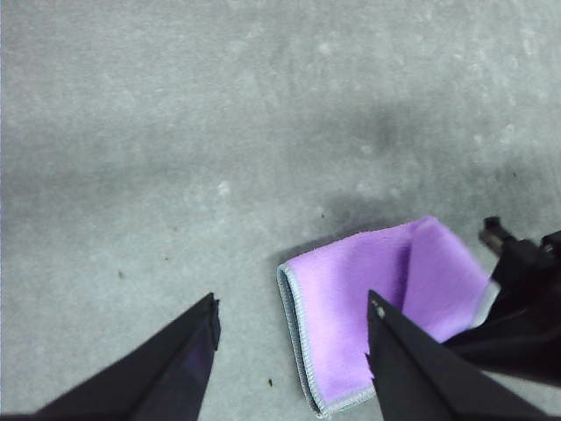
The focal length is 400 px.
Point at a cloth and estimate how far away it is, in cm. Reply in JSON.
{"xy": [415, 263], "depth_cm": 27.2}
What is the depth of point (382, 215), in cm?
33.4
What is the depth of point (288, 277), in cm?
27.0
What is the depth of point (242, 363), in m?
0.274
